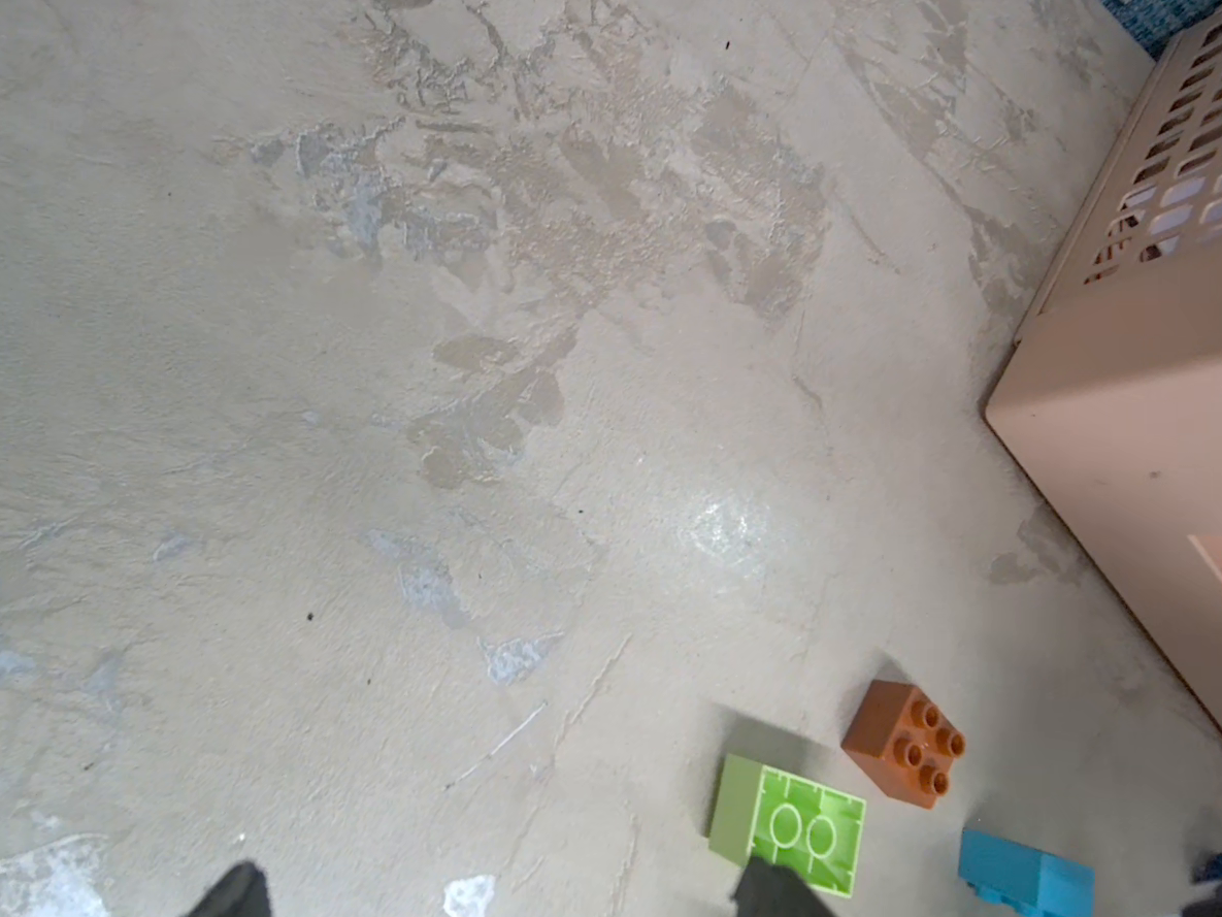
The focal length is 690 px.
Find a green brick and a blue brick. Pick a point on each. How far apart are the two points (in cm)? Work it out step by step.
Green brick: at (788, 820), depth: about 23.1 cm
Blue brick: at (1015, 876), depth: about 26.3 cm
Gap across the image: about 10.4 cm
Depth gap = 26.3 - 23.1 = 3.2 cm
Straight-line distance = sqrt(gap across the image^2 + depth gap^2) = sqrt(10.4^2 + 3.2^2) = 10.9 cm
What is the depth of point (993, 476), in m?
0.31
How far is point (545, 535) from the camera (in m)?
0.23
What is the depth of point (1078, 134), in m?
0.37
